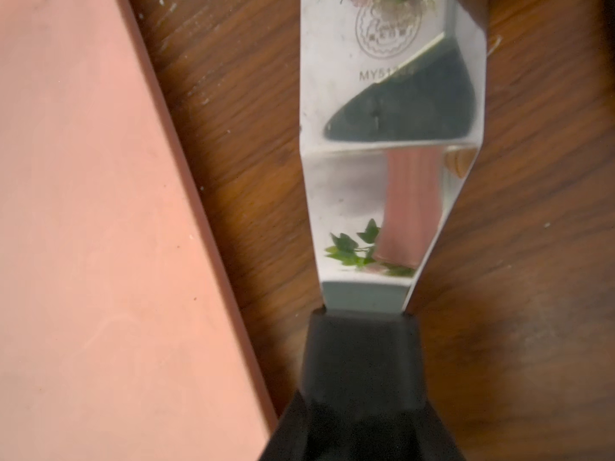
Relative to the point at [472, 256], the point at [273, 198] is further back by 1.1 inches.
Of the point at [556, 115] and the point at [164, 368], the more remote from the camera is the point at [164, 368].
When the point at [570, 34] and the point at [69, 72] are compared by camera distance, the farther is the point at [69, 72].
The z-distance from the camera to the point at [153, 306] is 5.6 inches.
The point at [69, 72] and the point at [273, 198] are 5.1 inches apart.
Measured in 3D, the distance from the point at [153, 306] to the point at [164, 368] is 1.1 inches.
